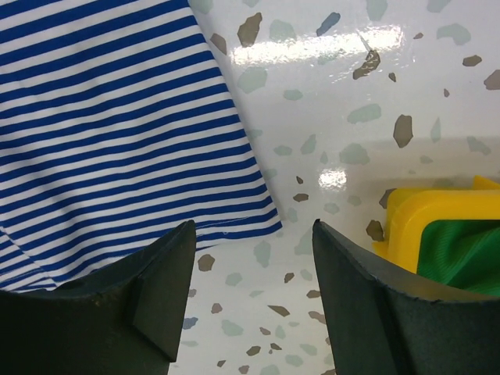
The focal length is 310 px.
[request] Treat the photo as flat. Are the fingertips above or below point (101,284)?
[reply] above
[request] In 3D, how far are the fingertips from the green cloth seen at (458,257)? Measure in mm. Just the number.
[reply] 124
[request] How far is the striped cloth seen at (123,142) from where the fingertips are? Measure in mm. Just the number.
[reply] 116
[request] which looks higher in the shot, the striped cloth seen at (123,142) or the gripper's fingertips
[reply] the striped cloth seen at (123,142)
